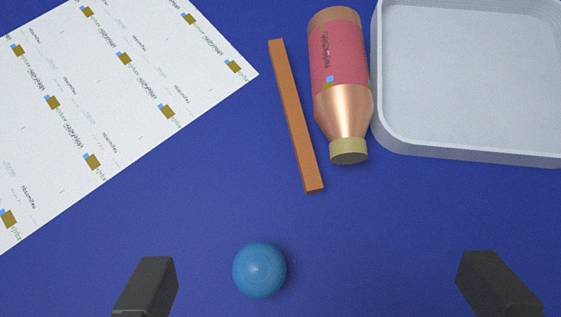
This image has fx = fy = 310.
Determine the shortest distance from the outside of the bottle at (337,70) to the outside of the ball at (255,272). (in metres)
Roughly 0.081 m.
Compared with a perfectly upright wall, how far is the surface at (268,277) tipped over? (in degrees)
Roughly 60°.
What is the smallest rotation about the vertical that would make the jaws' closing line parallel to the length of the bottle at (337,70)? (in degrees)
Roughly 89°.
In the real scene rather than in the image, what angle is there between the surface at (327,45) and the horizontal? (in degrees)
Roughly 30°.
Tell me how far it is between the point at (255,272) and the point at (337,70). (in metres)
Roughly 0.166 m.
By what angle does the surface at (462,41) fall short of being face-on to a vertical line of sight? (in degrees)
Roughly 0°.
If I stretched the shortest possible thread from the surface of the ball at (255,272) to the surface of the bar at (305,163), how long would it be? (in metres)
Roughly 0.051 m.
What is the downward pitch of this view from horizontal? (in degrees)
Roughly 71°.
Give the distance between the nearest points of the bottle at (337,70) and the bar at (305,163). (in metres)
Roughly 0.009 m.
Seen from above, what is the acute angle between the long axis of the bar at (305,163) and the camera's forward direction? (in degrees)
Roughly 12°.
